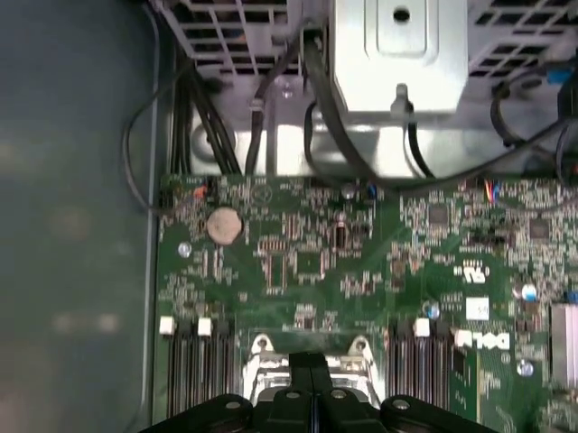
the motherboard at <307, 262> camera distance	0.207 meters.
pixel <511, 182> observed depth	0.206 meters.
pixel <153, 142> range from camera	0.205 meters.
pixel <276, 407> vs pixel <495, 124> nearer	Pixel <276, 407>.
camera-to-pixel <359, 240> distance	0.206 meters.
pixel <413, 216> camera depth	0.206 meters.
depth reading for pixel <200, 214>	0.210 meters.
Distance (the motherboard at <307, 262>, pixel <413, 216>)	0.066 meters.
